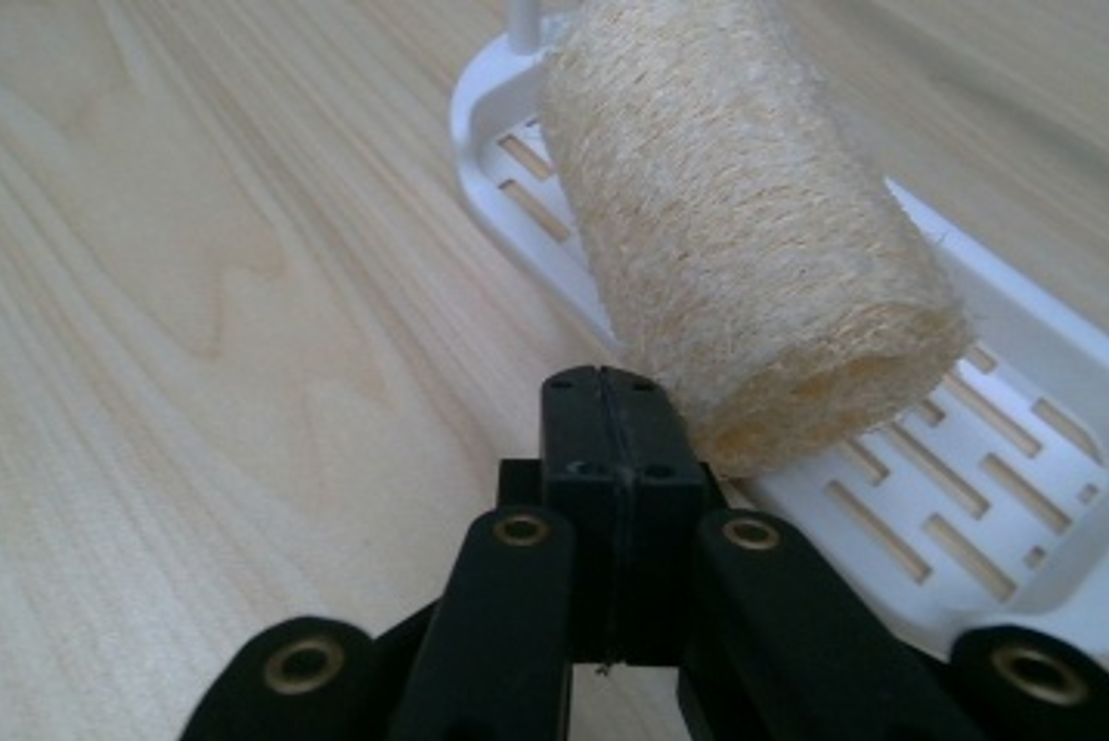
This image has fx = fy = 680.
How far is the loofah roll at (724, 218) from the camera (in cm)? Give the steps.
True size ≈ 4.4 cm
Edge pixels: (605, 296), (844, 141)
Size in the image = √((844 - 605)² + (296 - 141)²) = 285 px
Depth = focal length · true size / size in the image = 680 · 4.4 / 285 = 10.5 cm
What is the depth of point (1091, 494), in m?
0.124
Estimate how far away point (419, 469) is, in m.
0.129
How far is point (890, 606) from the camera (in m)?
0.113
